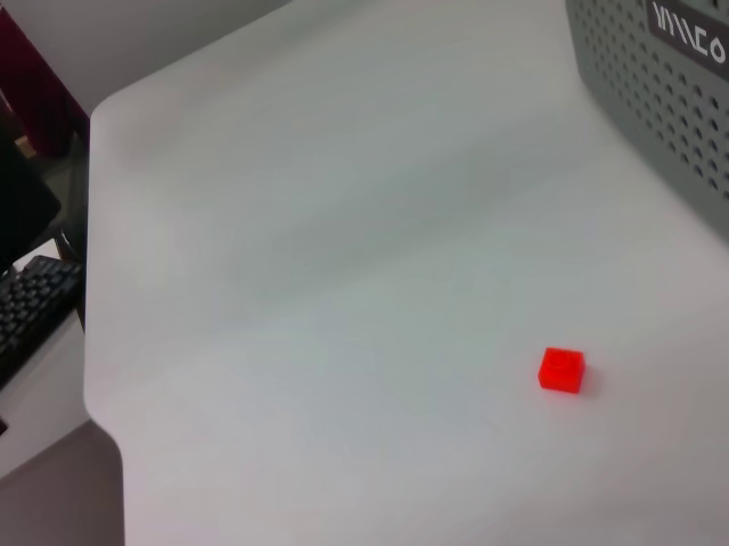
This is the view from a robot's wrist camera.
[request] Distance of the bare worktop located at (343, 262) from the lens, in centimetres? Reply in plain English.
[reply] The bare worktop located at (343, 262) lies at roughly 39.4 cm from the camera.
[request] Give an estimate of the distance between point (497, 342) and point (228, 523). [centimetres] Reply in plain English.
[reply] Measured point to point, point (497, 342) and point (228, 523) are 14.6 cm apart.
[request] Which sits further from the lens, point (269, 61) or the bin located at (662, 92)? Reply in plain English.
[reply] Between the bin located at (662, 92) and point (269, 61), the object deeper in the scene is point (269, 61).
[request] Which of point (25, 198) or point (562, 242) is the shorter distance from the camera? Reply in plain English.
[reply] The nearer to the camera, of point (25, 198) and point (562, 242), is point (562, 242).
[request] does point (664, 473) sit closer to the lens than point (248, 499) does
[reply] Yes.
[request] distance camera point (497, 342)
[centimetres] Reply in plain English.
[reply] Relative to the camera, point (497, 342) sits at a depth of 32.1 cm.
